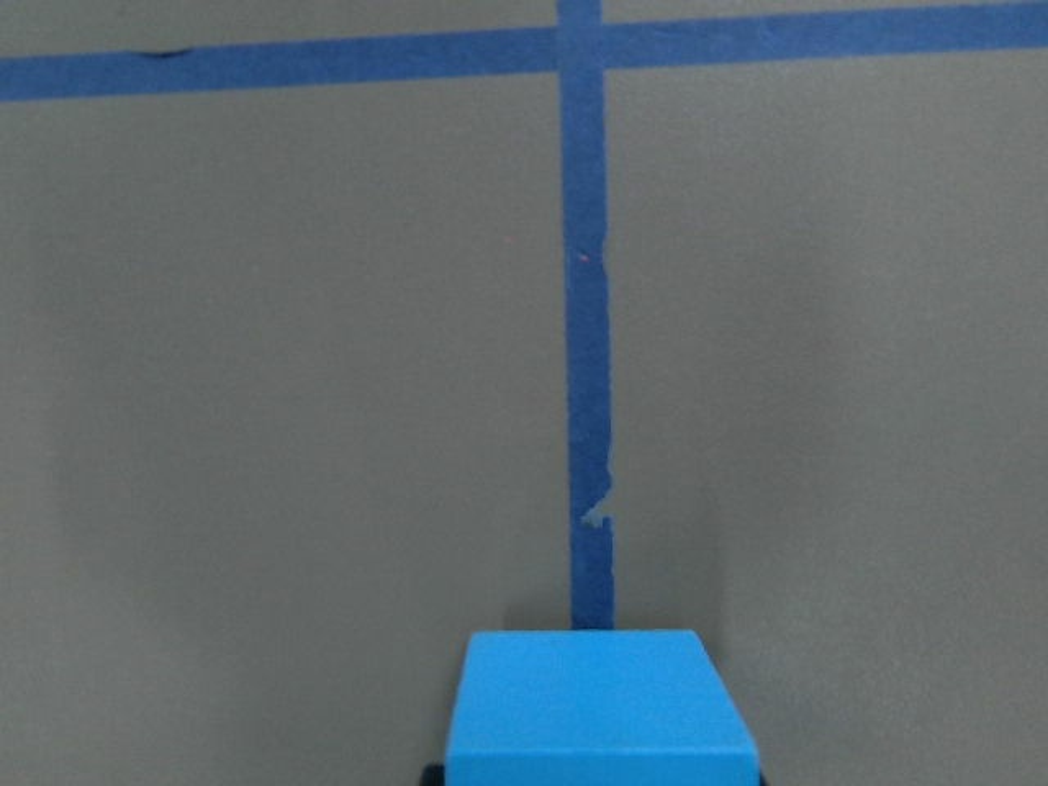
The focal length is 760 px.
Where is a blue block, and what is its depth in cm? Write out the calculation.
Position in the image: (580, 708)
Endpoints: (456, 708), (734, 708)
Size in pixels = 734 - 456 = 278 px
Real size: about 4.8 cm
Depth = focal length * real size / size in pixels = 760 * 4.8 / 278 = 13.1 cm
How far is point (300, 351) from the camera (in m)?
0.175
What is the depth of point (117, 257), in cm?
17.6
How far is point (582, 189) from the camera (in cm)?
17.0
